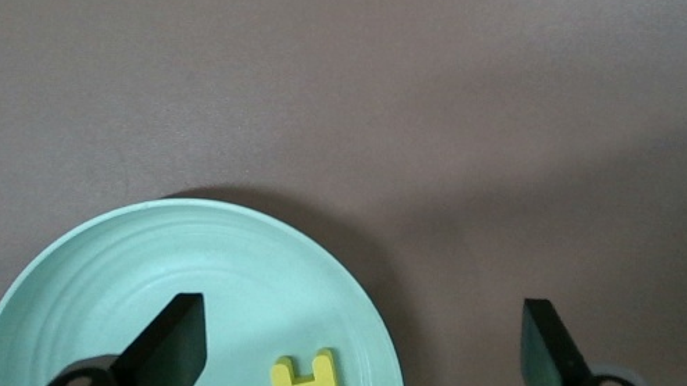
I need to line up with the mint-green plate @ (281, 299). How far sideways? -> Just about 48 millimeters left.
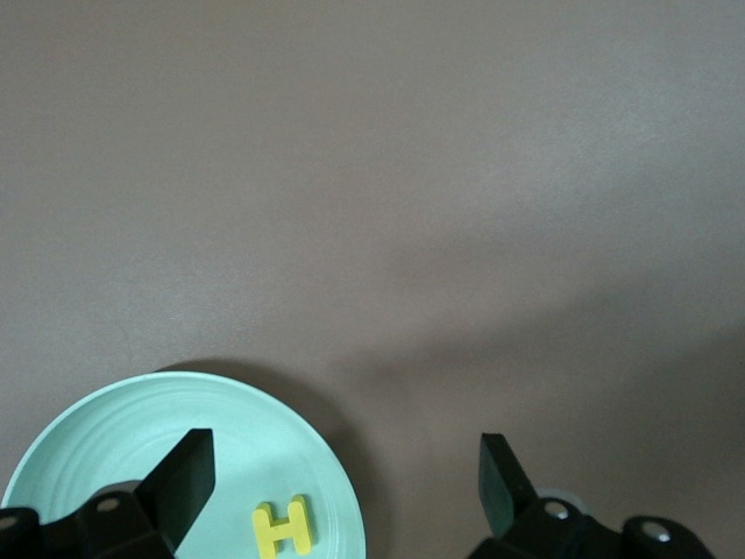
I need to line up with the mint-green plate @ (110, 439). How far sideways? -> Just about 146 millimeters left.
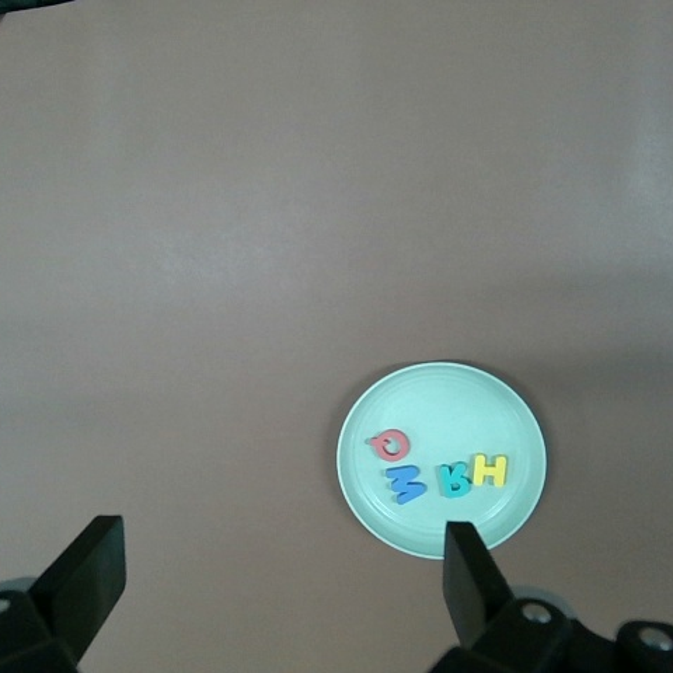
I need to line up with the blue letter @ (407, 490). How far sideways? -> Just about 99 millimeters right.
